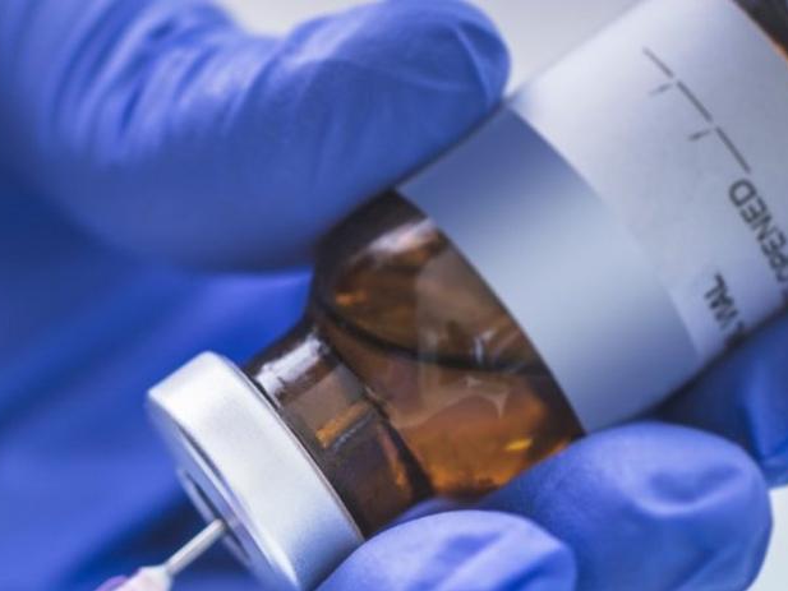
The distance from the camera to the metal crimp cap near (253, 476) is 0.124 meters.
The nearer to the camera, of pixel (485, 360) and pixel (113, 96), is pixel (485, 360).
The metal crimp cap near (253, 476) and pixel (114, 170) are 0.037 meters apart.
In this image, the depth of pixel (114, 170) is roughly 0.147 meters.
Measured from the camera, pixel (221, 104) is 0.139 meters away.
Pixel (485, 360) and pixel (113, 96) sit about 0.045 meters from each other.
